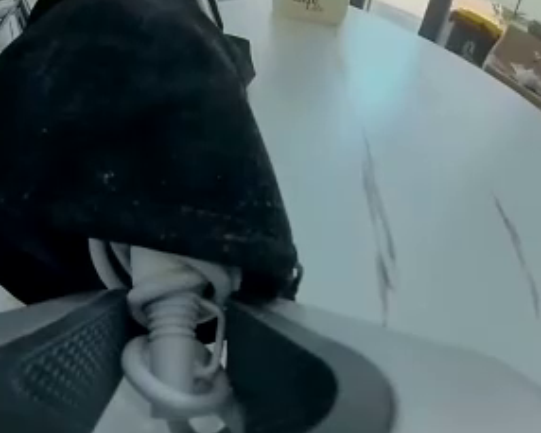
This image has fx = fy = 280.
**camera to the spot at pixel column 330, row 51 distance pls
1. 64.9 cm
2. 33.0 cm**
2. 33.0 cm

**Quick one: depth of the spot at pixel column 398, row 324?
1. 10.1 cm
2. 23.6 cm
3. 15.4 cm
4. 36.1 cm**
3. 15.4 cm

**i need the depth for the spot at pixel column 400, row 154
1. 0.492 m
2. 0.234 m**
2. 0.234 m

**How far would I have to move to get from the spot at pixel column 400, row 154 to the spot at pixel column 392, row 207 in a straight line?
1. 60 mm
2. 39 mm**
1. 60 mm

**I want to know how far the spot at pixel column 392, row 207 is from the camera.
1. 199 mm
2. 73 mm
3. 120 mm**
1. 199 mm

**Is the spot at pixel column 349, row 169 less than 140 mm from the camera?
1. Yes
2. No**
2. No

